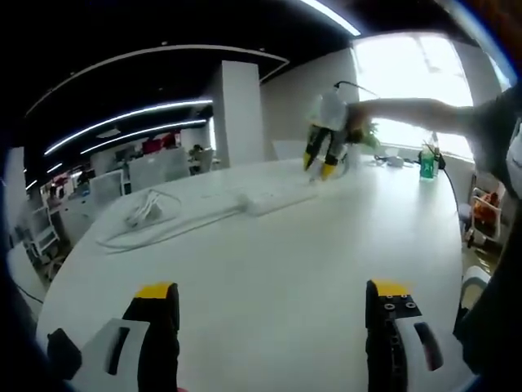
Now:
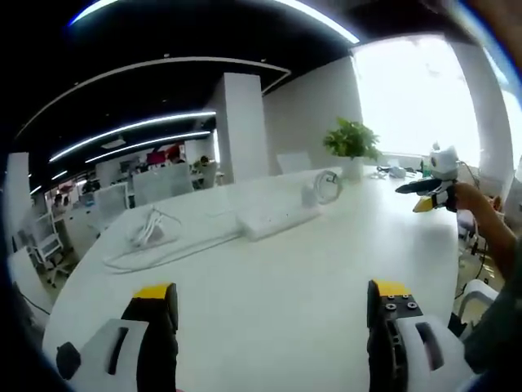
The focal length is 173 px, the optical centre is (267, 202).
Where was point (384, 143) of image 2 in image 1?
[381, 134]
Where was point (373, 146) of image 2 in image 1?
[372, 134]
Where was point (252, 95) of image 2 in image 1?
[249, 84]
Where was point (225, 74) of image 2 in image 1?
[223, 62]
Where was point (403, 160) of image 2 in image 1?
[400, 151]
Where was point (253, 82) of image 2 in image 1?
[250, 71]
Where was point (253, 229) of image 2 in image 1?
[254, 205]
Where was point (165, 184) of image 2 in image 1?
[161, 170]
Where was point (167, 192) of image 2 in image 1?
[163, 178]
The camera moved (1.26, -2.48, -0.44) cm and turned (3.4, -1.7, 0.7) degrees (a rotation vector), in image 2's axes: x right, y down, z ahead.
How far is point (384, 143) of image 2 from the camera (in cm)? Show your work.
Same point in image 1: (381, 134)
Lens distortion: too large to triangulate
Depth ≈ 151.8 cm
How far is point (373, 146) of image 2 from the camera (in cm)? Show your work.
Same point in image 1: (372, 134)
Lens distortion: too large to triangulate
Depth ≈ 76.7 cm
